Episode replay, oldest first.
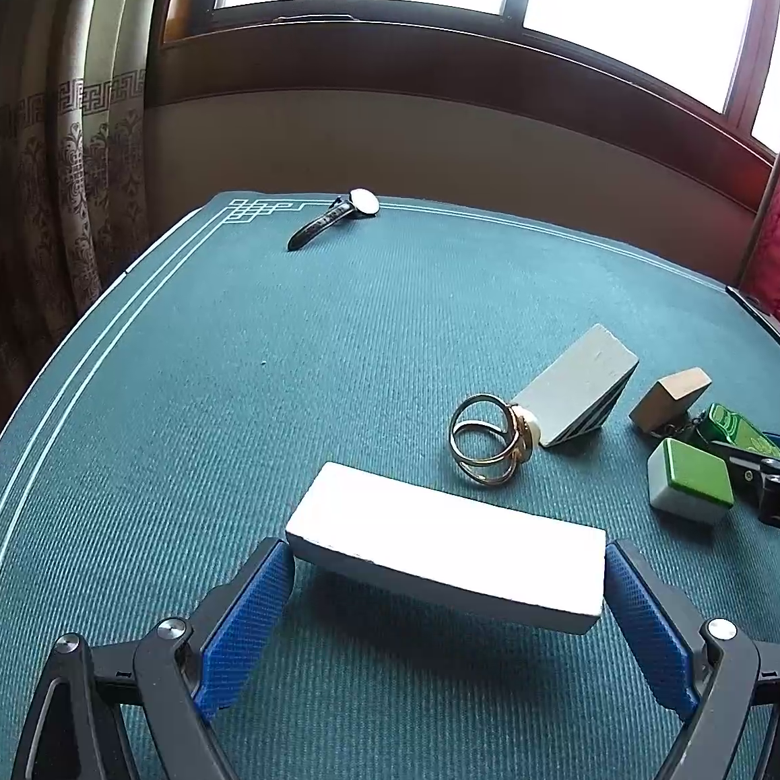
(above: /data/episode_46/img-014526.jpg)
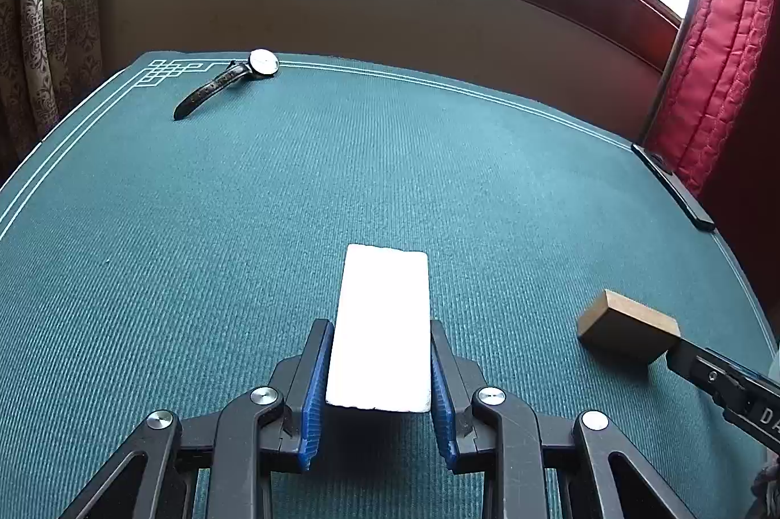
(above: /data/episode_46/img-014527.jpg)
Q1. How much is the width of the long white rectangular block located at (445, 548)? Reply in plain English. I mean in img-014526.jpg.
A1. To fit around the long white rectangular block located at (445, 548), the fingers should spread 3.2 centimetres.

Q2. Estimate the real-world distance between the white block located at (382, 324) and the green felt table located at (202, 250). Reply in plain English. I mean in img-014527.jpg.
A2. From the white block located at (382, 324) to the green felt table located at (202, 250) it is 9.9 centimetres.

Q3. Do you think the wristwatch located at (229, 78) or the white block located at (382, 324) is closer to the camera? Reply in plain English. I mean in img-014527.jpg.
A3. Of the wristwatch located at (229, 78) and the white block located at (382, 324), the lower depth value goes to the white block.

